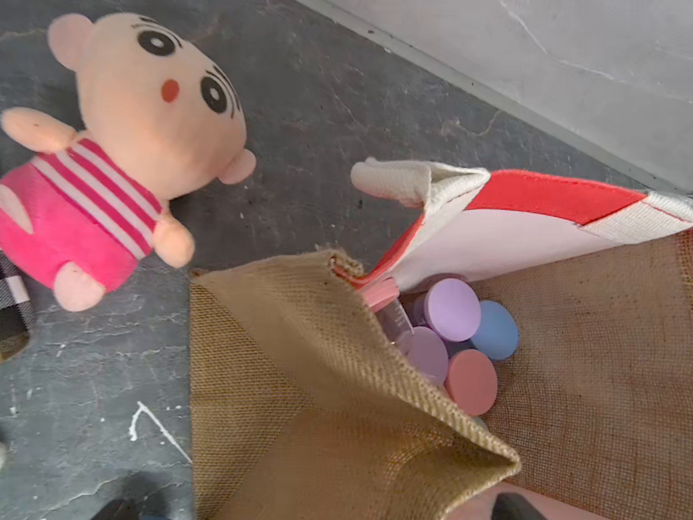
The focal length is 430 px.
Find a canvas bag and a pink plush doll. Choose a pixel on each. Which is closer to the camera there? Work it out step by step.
Canvas bag: pixel (606, 382), depth ≈ 27.9 cm
Pink plush doll: pixel (79, 215), depth ≈ 25.4 cm
Depths: 25.4 < 27.9
Closer: pink plush doll
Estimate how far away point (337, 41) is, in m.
0.434
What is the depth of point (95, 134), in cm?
26.4
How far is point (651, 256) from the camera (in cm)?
24.8
